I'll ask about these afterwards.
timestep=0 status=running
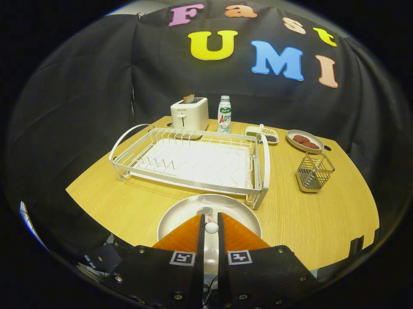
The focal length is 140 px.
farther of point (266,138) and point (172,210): point (266,138)
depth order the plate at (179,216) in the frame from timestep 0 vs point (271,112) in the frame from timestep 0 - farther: point (271,112) in the frame from timestep 0
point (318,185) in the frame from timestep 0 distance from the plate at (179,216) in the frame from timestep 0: 37.4cm
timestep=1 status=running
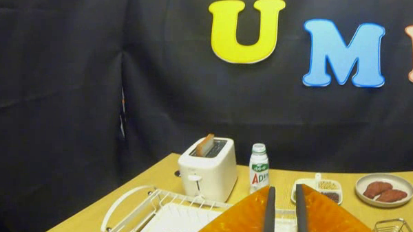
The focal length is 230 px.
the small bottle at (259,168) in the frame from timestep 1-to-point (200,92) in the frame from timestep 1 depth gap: 40.4cm
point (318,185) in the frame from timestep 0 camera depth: 29.2cm
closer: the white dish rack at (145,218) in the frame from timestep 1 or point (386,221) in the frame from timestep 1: point (386,221) in the frame from timestep 1
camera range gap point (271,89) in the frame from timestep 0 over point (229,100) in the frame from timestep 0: 19.6cm
